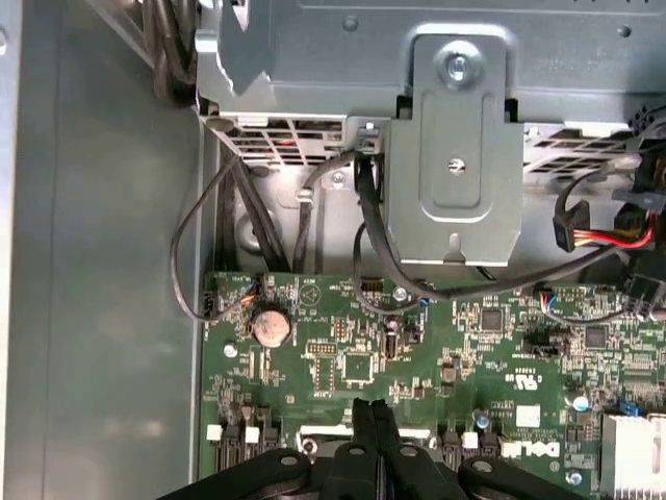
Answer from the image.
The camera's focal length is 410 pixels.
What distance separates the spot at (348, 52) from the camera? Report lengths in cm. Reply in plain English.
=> The range from the camera to the spot at (348, 52) is 15.1 cm.
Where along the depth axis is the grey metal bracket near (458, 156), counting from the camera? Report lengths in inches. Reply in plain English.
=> The distance from the camera to the grey metal bracket near (458, 156) is 5.9 in.
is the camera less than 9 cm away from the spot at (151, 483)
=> Nope
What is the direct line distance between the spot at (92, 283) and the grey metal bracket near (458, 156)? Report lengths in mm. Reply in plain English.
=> The 3D distance between the spot at (92, 283) and the grey metal bracket near (458, 156) comes to 135 mm.
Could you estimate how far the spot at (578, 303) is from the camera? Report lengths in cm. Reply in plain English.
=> Along the camera's viewing axis, the spot at (578, 303) is 23.1 cm out.
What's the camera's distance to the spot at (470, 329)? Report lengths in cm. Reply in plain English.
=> The spot at (470, 329) sits 23.2 cm from the camera.
